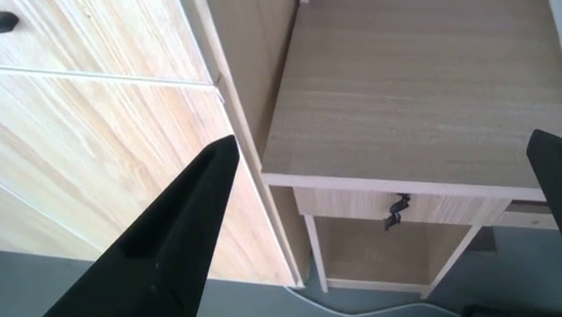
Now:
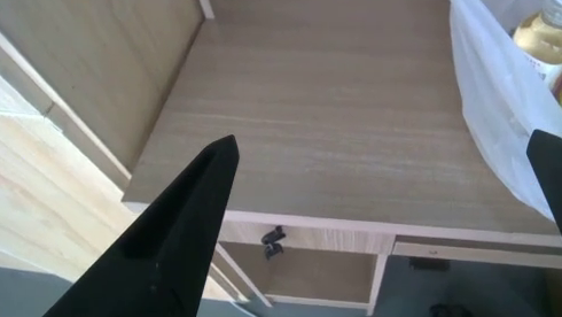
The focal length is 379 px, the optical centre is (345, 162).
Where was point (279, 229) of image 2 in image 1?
[406, 197]
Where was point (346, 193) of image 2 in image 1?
[474, 162]
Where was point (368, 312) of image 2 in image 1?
[423, 296]
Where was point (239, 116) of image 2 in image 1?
[354, 93]
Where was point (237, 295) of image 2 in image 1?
[298, 280]
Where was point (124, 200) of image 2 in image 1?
[262, 171]
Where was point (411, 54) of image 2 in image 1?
[504, 35]
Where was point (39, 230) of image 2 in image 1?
[130, 213]
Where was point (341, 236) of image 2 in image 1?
[452, 207]
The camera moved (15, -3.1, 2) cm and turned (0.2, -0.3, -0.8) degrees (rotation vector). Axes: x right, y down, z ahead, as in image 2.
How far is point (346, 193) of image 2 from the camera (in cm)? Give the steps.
In image 1: (474, 162)
Lens distortion: small
Without the rotation = (474, 162) rotated by (-0.2, 0.3, 0.8) degrees = (476, 165)
Shift in x = 476 - 346 = 130 px
Pixels from centre = 476 - 345 = 131 px
Depth = (focal length * move right - pixels from centre * move ahead) / shift = (379 * 15 - 131 * 2) / 130 = (5685 - 262) / 130 = 5423 / 130 = 41.7 cm
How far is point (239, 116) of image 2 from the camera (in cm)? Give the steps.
In image 1: (354, 93)
Lens distortion: small
Without the rotation = (354, 93) rotated by (-0.2, 0.3, 0.8) degrees = (357, 95)
Shift in x = 357 - 239 = 118 px
Pixels from centre = 357 - 345 = 12 px
Depth = (focal length * move right - pixels from centre * move ahead) / shift = (379 * 15 - 12 * 2) / 118 = (5685 - 24) / 118 = 5661 / 118 = 48.0 cm
